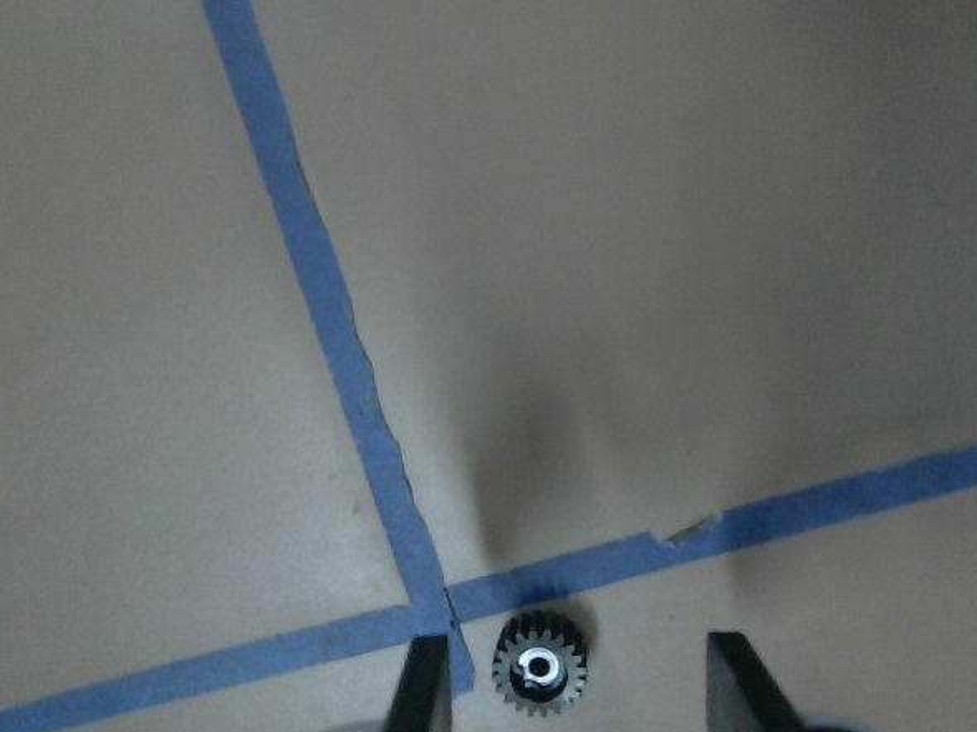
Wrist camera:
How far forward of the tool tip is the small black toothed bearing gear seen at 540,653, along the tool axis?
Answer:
Roughly 0.016 metres.
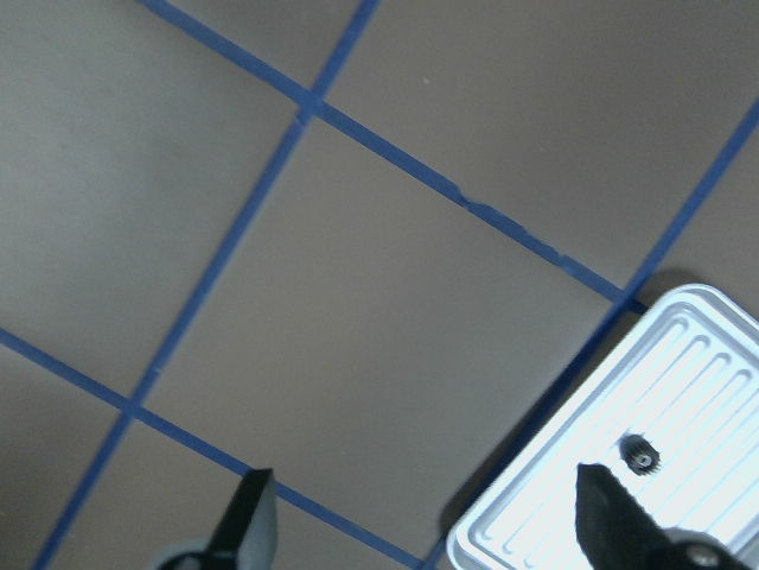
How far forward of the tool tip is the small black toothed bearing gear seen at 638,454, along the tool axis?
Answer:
Roughly 0.201 metres.
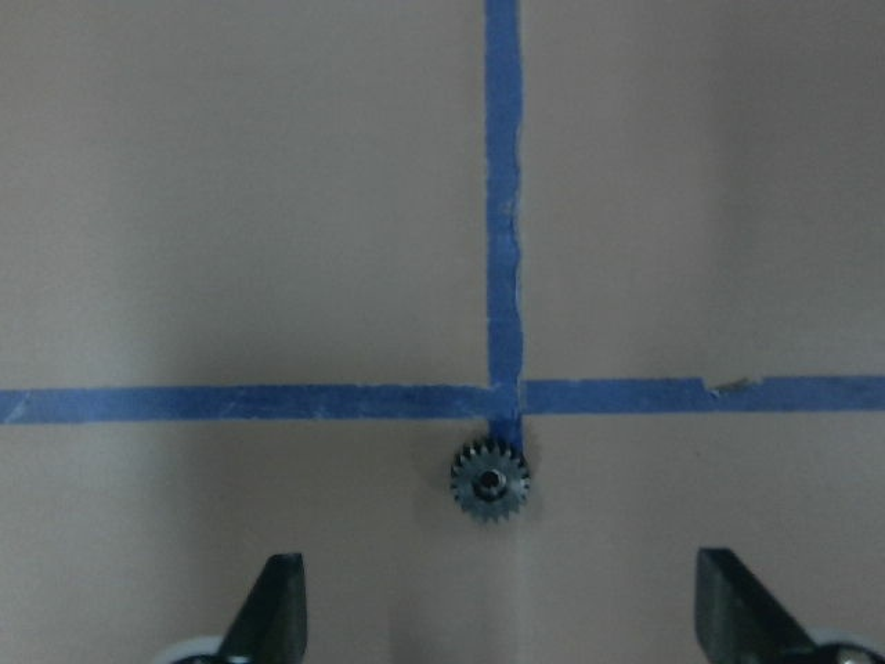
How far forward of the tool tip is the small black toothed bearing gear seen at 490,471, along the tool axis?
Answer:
Roughly 0.018 metres.
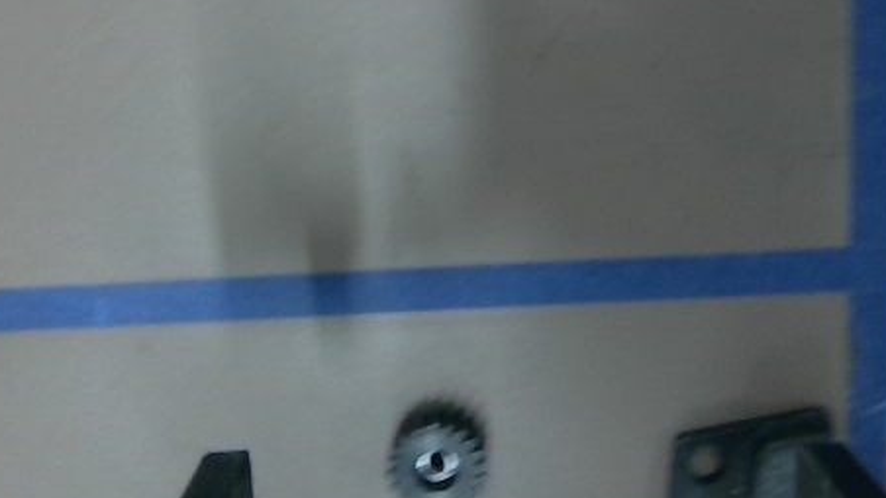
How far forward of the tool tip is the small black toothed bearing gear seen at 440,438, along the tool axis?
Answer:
Roughly 0.047 metres.
